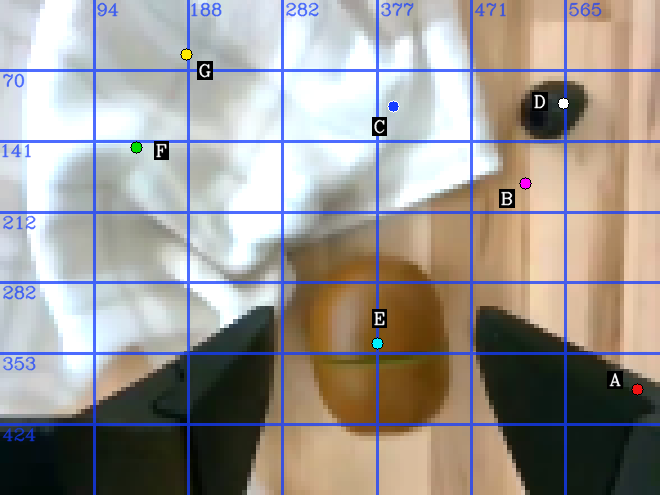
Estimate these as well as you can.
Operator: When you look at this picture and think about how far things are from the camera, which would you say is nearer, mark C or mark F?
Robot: mark F
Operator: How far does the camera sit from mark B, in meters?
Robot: 0.191 m
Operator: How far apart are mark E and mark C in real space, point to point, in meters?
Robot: 0.091 m
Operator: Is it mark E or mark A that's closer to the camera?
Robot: mark A
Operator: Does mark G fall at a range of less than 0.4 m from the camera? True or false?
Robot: true
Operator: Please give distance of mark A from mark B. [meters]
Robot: 0.142 m
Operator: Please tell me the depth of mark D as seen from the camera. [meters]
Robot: 0.171 m
